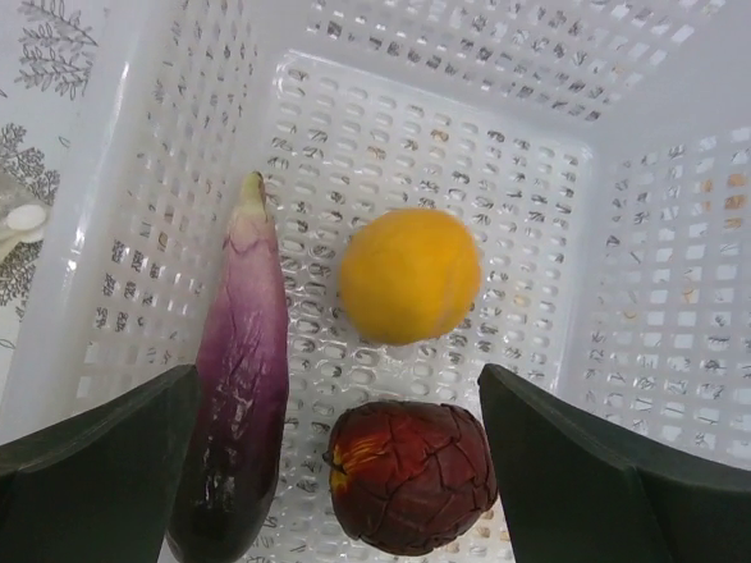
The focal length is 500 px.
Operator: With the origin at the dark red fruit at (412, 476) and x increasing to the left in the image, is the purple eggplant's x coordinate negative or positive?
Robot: positive
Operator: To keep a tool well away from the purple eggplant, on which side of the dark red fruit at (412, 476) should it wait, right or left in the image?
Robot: right
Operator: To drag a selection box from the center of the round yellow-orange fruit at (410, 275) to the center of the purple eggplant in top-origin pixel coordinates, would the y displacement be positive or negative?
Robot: positive
